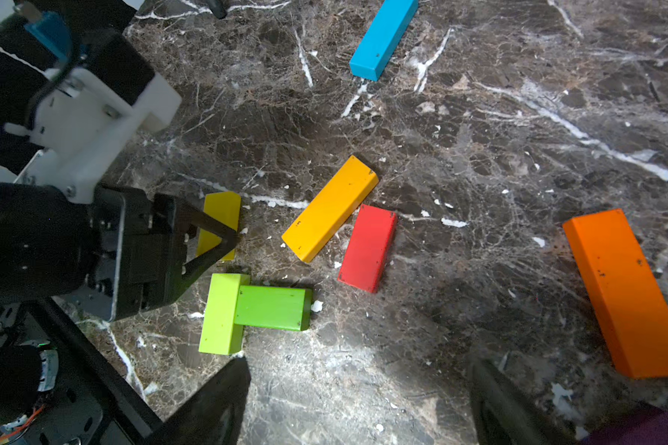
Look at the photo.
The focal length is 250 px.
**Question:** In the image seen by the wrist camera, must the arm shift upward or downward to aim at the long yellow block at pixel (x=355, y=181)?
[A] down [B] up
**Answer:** [B] up

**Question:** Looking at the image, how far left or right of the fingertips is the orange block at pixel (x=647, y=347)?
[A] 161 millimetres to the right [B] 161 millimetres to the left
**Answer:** [A] 161 millimetres to the right

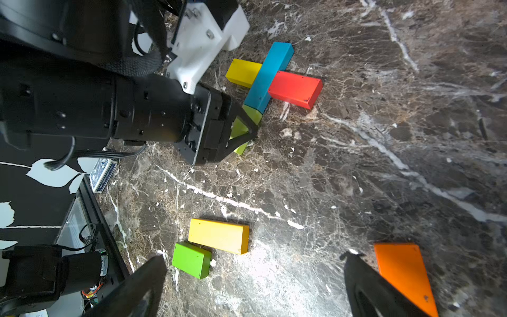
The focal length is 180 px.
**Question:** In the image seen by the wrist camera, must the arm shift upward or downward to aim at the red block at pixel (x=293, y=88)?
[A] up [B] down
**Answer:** [A] up

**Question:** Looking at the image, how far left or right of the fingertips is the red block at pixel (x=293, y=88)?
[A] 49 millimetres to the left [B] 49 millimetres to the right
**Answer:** [B] 49 millimetres to the right

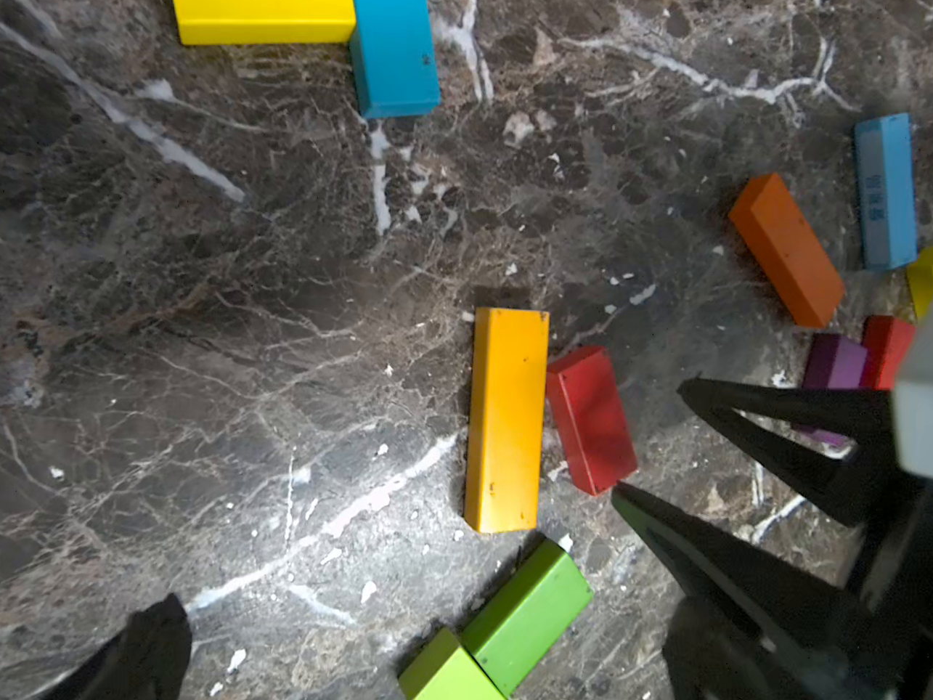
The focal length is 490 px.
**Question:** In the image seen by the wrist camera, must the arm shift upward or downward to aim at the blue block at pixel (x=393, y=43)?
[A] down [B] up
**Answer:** [B] up

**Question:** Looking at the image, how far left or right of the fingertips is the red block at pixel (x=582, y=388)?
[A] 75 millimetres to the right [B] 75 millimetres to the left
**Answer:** [A] 75 millimetres to the right

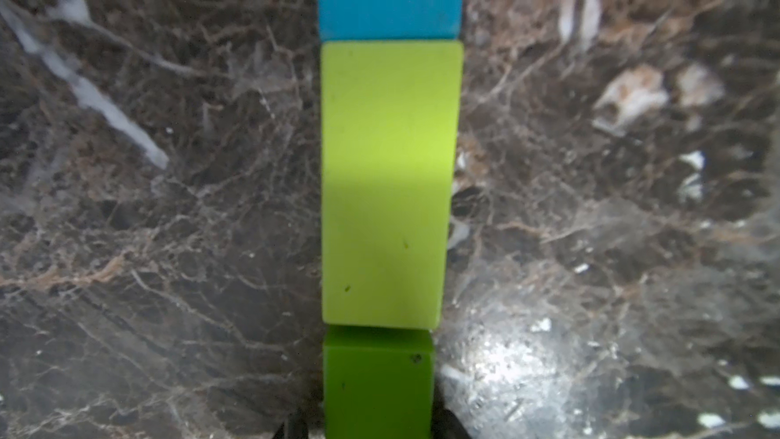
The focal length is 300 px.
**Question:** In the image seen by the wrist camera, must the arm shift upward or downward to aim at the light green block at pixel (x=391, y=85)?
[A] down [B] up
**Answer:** [B] up

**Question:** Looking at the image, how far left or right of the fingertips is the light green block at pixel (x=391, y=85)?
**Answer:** 5 millimetres to the right

